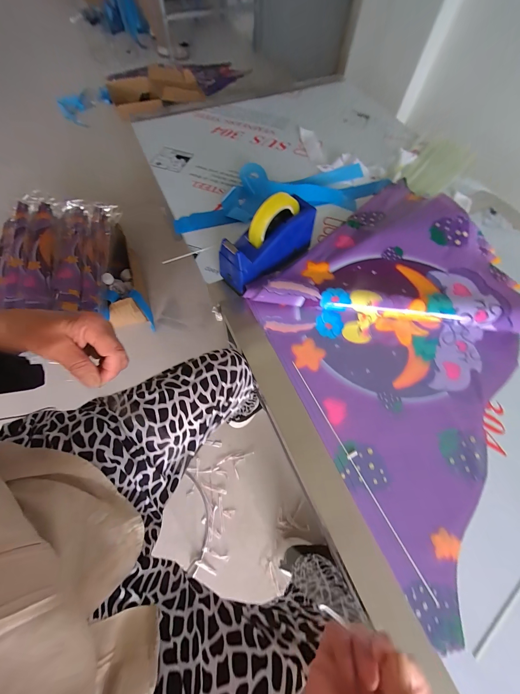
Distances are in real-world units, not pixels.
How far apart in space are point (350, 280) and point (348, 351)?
13.4 cm

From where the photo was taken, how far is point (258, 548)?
70.7 cm

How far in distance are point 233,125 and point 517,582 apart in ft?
3.87

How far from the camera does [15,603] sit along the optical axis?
0.15 metres

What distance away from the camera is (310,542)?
0.70 metres

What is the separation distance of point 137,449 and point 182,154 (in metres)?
0.79

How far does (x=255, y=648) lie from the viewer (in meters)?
0.28

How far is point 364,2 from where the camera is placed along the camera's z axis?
1069mm

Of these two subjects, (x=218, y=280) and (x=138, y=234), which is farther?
(x=138, y=234)

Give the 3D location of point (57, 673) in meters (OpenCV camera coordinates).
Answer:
(-0.126, 0.204, 0.159)

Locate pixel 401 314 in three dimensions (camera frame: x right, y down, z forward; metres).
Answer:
(0.259, -0.059, 0.465)

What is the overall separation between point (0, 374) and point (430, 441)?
589mm

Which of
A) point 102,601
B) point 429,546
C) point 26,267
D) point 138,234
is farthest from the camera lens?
point 138,234

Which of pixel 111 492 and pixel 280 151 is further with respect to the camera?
pixel 280 151

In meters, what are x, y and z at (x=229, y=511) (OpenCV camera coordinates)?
(-0.088, 0.480, 0.742)

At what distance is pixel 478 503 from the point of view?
377mm

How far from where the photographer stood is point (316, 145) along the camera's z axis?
0.76 metres

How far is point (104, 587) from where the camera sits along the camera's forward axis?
0.25 m

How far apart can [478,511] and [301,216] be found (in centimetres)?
55.5

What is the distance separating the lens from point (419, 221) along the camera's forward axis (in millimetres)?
516

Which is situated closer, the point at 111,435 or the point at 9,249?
the point at 111,435

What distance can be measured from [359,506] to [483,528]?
181 millimetres

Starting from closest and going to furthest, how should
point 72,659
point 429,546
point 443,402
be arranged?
point 72,659
point 429,546
point 443,402
